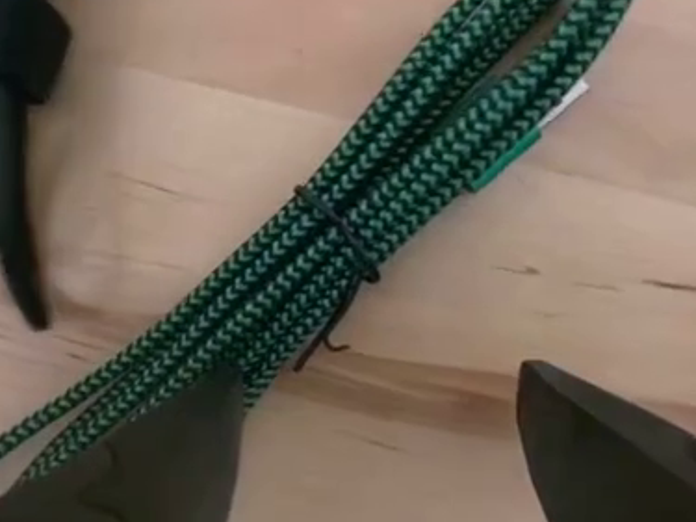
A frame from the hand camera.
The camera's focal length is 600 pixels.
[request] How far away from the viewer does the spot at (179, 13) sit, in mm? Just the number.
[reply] 114
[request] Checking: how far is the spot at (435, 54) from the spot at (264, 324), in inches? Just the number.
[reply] 2.2
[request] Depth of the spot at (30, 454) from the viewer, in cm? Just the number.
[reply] 11.7
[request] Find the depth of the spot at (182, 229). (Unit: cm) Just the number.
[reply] 11.6
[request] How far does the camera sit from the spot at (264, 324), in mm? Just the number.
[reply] 110
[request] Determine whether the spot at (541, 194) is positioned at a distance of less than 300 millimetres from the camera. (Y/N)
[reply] Y
